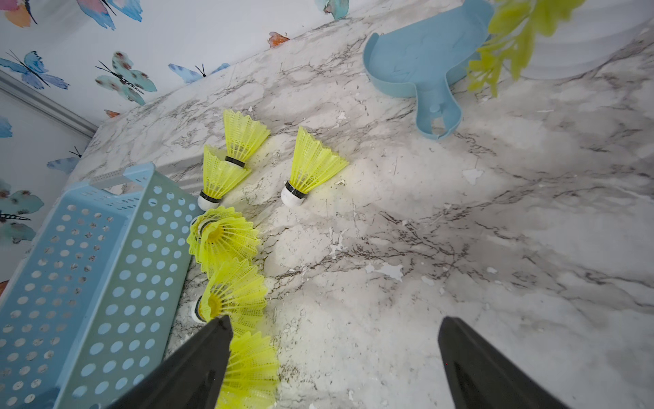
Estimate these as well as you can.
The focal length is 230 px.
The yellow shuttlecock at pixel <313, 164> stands 55 millimetres high.
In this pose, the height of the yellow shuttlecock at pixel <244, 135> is 50 millimetres.
